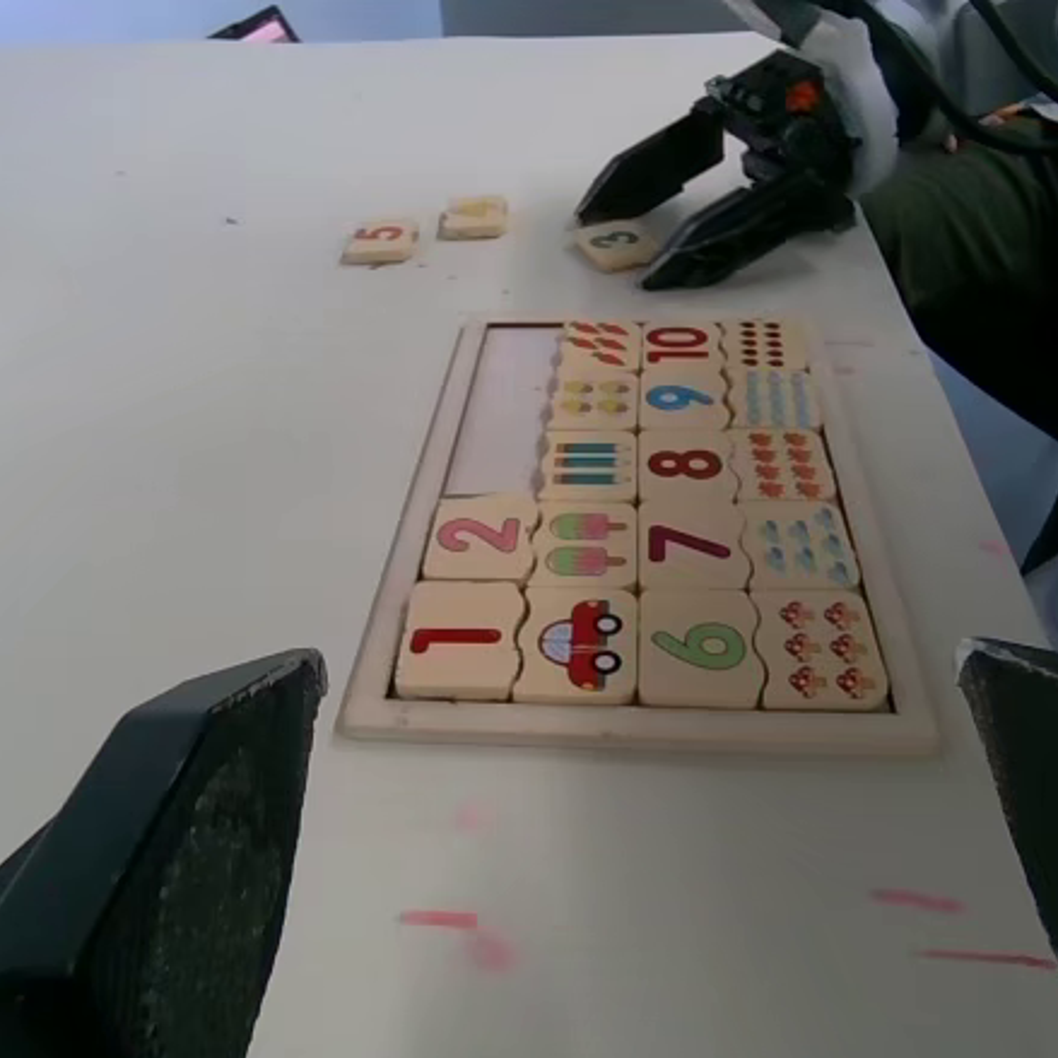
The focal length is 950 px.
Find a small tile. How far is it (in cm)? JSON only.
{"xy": [579, 639], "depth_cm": 22.4}
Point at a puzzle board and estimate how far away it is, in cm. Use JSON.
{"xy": [637, 560], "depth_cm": 24.6}
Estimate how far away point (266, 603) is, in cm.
24.4
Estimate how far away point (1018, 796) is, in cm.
9.2
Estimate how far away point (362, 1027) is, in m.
0.16
